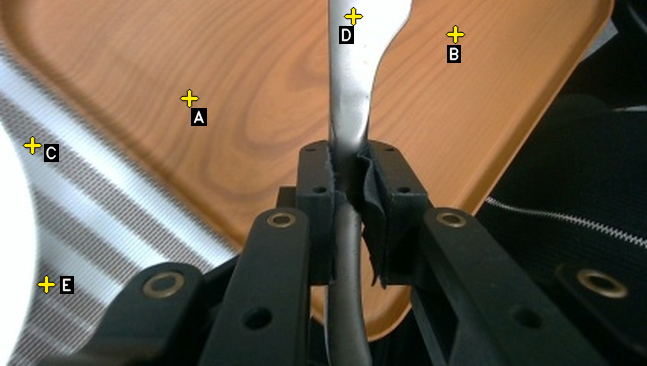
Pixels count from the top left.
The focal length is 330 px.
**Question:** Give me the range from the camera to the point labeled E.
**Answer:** Roughly 15.4 cm

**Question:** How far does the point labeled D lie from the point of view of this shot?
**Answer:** Roughly 8.4 cm

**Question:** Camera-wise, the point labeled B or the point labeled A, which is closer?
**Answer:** The point labeled A

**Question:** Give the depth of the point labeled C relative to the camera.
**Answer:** Roughly 15.4 cm

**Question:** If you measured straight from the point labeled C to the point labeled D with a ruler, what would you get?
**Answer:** Roughly 16.2 cm

